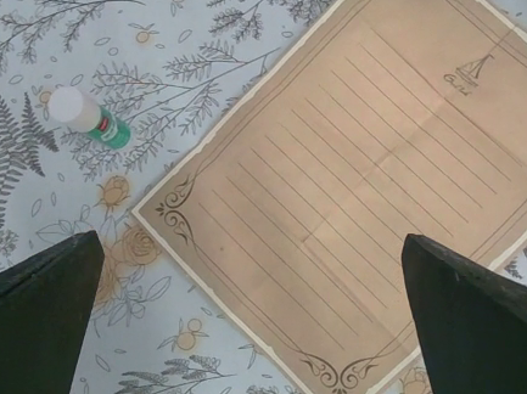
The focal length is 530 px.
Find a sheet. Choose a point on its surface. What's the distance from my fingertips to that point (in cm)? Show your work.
Where the fingertips would meet: pixel (246, 247), depth ~ 14.9 cm
Sheet: pixel (418, 127), depth ~ 32.4 cm
Forward = object depth - fingertip depth = 32.4 - 14.9 = 17.5 cm
Right of the fingertips ~ 10.3 cm
Down from the fingertips ~ -5.2 cm
Total distance = sqrt(forward**2 + right**2 + down**2) = sqrt(17.5**2 + 10.3**2 + (-5.2)**2) = 21.0 cm
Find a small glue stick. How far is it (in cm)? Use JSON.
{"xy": [74, 108], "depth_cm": 26.6}
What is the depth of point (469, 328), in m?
0.103
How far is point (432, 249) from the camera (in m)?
0.127
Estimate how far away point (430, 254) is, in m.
0.127
